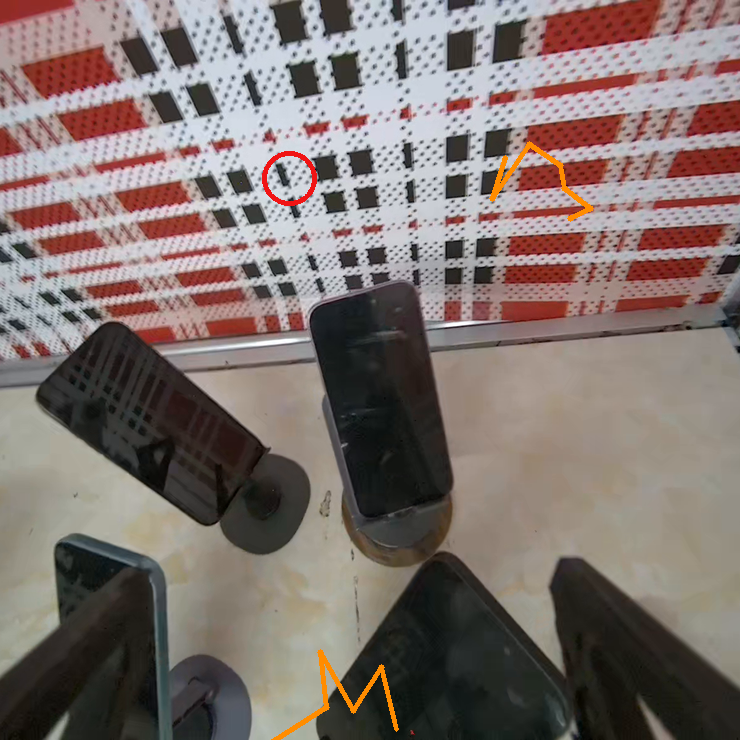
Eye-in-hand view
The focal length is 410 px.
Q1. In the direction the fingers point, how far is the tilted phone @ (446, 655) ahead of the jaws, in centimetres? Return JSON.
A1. {"answer_cm": 4.3}

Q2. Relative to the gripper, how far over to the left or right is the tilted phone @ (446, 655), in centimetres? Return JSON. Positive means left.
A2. {"left_cm": -4.1}

